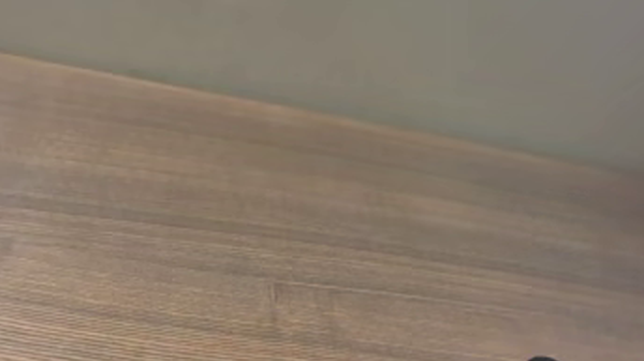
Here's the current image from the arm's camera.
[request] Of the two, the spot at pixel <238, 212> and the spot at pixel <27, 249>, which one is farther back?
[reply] spot at pixel <238, 212>
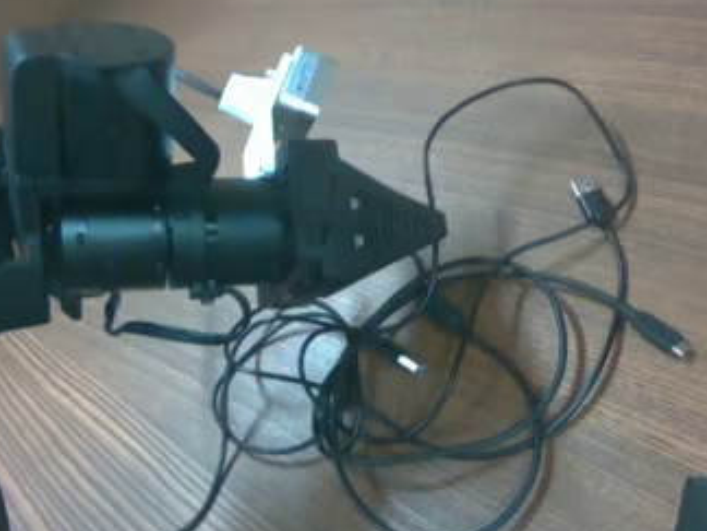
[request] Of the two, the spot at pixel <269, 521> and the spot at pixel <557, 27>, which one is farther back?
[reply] spot at pixel <557, 27>
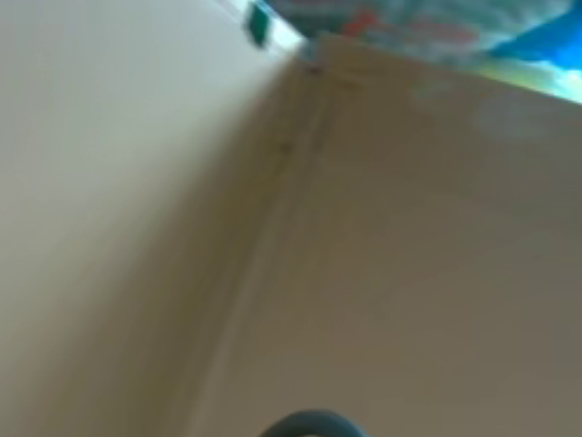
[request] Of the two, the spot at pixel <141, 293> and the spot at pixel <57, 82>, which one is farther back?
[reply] spot at pixel <141, 293>
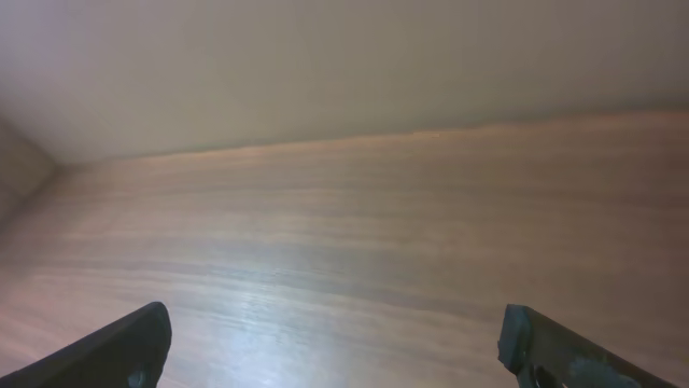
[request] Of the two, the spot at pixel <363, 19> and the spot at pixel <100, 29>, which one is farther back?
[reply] spot at pixel <100, 29>
